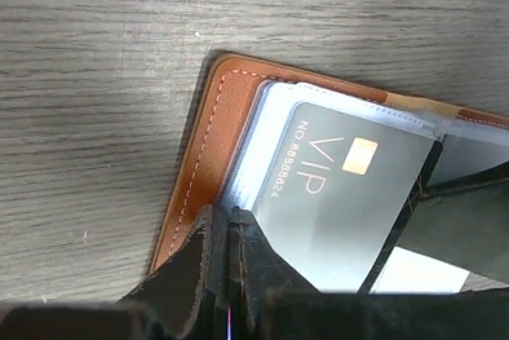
Would the dark grey credit card near (x=344, y=173) appear on the left or right if this photo were shown mirrored?
Answer:
left
Assuming grippers parked at each side edge of the image and the closer one picks things up, will the left gripper pick up the dark grey credit card near (x=344, y=173)?
Answer:
no
